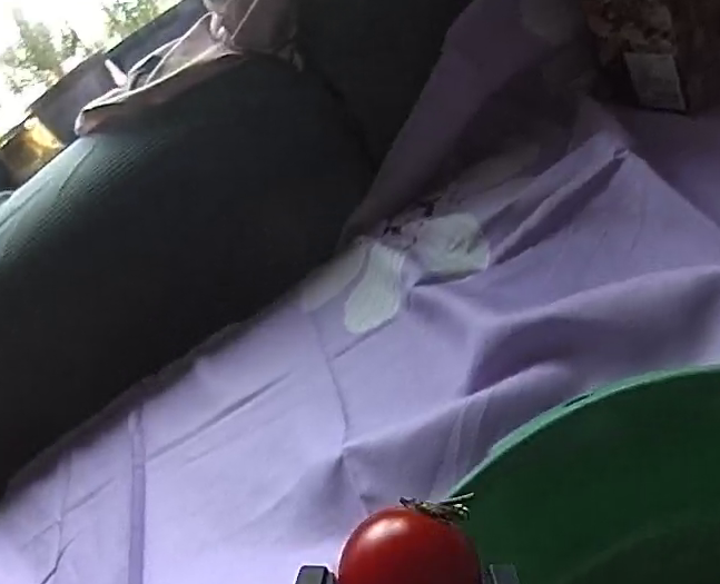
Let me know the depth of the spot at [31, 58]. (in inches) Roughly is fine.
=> 47
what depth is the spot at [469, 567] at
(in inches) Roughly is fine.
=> 4
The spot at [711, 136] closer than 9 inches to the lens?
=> no
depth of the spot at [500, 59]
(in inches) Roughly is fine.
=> 21
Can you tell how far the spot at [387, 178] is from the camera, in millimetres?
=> 586
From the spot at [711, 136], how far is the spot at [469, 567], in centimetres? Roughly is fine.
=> 44
